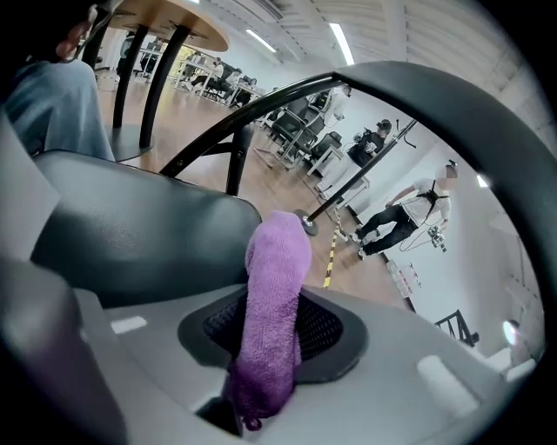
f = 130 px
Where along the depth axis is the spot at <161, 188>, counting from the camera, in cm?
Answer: 11.7 centimetres
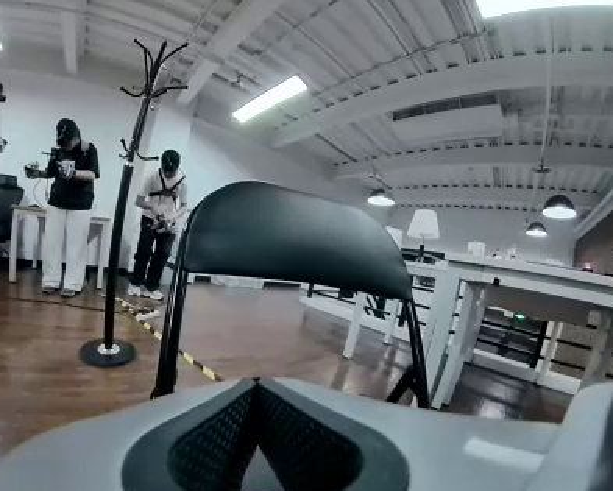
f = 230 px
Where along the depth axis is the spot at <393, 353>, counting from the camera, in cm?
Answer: 191.8 centimetres
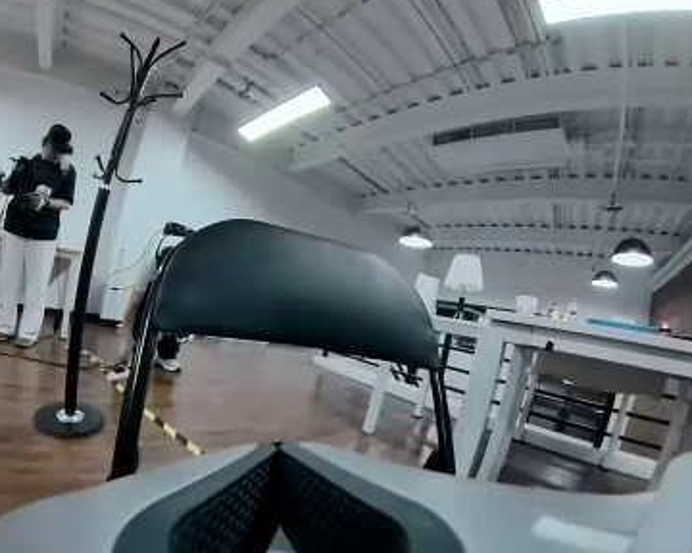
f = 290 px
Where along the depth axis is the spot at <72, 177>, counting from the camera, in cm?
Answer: 137.7 centimetres
